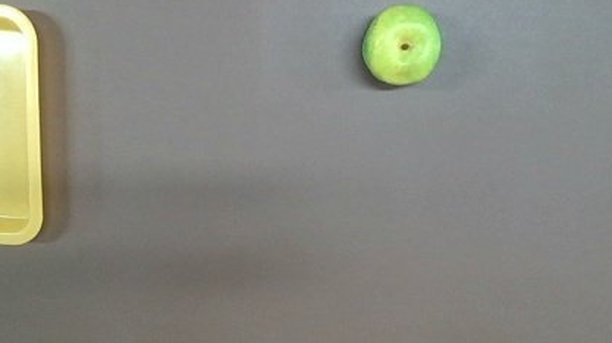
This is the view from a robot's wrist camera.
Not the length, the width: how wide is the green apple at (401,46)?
3.0 in
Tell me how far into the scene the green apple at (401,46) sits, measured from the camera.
21.8 in
